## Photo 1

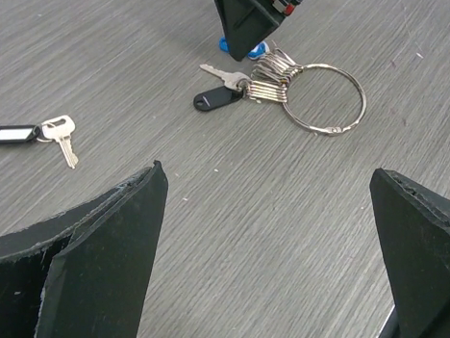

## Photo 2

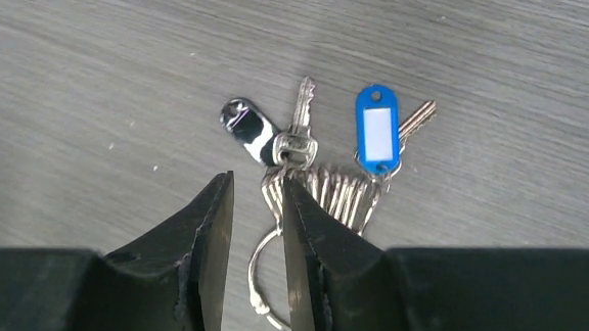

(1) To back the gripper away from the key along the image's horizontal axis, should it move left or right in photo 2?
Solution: Left
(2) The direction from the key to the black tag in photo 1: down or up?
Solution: Down
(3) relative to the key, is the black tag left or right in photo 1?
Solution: Left
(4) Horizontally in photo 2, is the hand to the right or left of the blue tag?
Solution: Left
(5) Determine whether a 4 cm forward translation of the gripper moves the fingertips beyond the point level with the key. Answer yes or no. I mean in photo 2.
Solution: No
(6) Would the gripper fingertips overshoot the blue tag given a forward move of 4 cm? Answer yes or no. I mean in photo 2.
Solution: No
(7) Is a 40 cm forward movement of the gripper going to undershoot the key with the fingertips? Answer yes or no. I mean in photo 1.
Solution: No
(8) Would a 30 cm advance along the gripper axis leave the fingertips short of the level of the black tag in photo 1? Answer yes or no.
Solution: No
